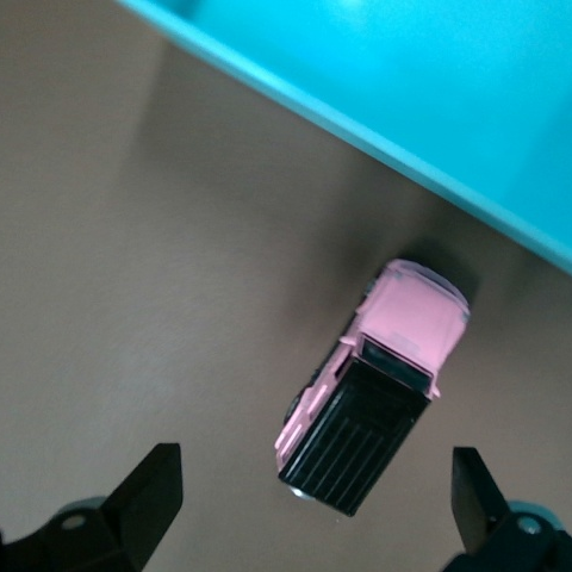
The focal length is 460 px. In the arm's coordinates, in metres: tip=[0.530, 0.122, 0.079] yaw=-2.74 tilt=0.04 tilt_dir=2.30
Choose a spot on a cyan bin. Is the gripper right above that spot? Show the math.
Cyan bin: at (539, 107)
Going straight down, the gripper lands at: (321, 442)
Gap right in the picture ≈ 0.101 m
Gap up in the picture ≈ 0.133 m
Picture right, in the arm's axes = (cos(yaw), sin(yaw)) = (cos(-2.74), sin(-2.74)) = (-0.920, -0.391)
Picture up, in the arm's axes = (-sin(yaw), cos(yaw)) = (0.391, -0.920)
Move = gap right * picture right + gap up * picture up = 0.101 * (-0.920, -0.391) + 0.133 * (0.391, -0.920) = (-0.041, -0.162) m
Goal = tip + move = (0.530, 0.122) + (-0.041, -0.162) = (0.489, -0.040) m
Distance to move = sqrt((-0.041)^2 + (-0.162)^2) = 0.167 m
Lined up (within 0.02 m)? 0.167 >= 0.02, so no
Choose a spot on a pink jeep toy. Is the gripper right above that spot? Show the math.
Pink jeep toy: at (372, 386)
Going straight down, the gripper lands at: (321, 442)
Gap right in the picture ≈ 0.019 m
Gap up in the picture ≈ 0.021 m
Picture right, in the arm's axes = (cos(yaw), sin(yaw)) = (cos(-2.74), sin(-2.74)) = (-0.920, -0.391)
Picture up, in the arm's axes = (-sin(yaw), cos(yaw)) = (0.391, -0.920)
Move = gap right * picture right + gap up * picture up = 0.019 * (-0.920, -0.391) + 0.021 * (0.391, -0.920) = (-0.009, -0.027) m
Goal = tip + move = (0.530, 0.122) + (-0.009, -0.027) = (0.521, 0.095) m
Distance to move = sqrt((-0.009)^2 + (-0.027)^2) = 0.028 m
Lined up (within 0.02 m)? 0.028 >= 0.02, so no
